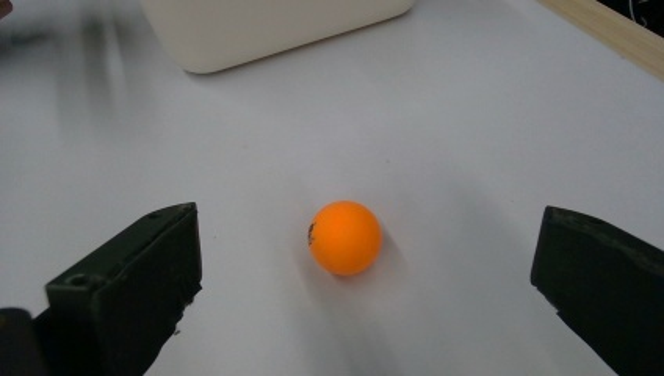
Q: How wide is the ball, so I know how far to open the claw?
A: 37 mm
Q: the depth at the ball?
A: 166 mm
